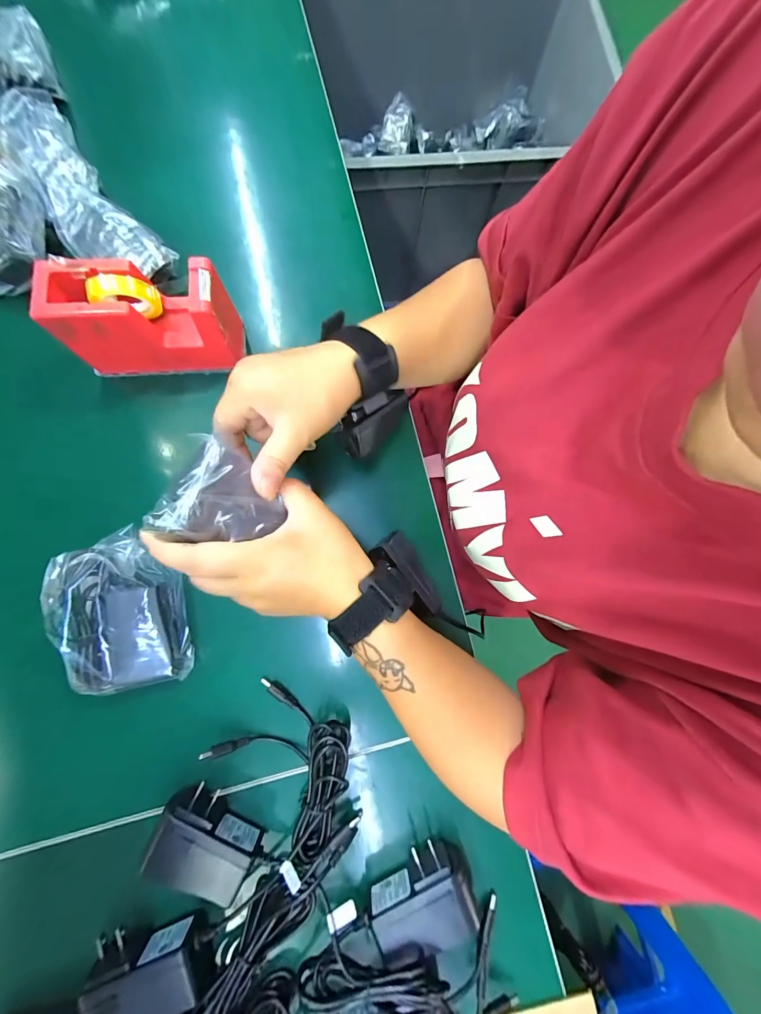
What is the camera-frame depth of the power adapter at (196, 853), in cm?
24.8
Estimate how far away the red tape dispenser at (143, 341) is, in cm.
29.1
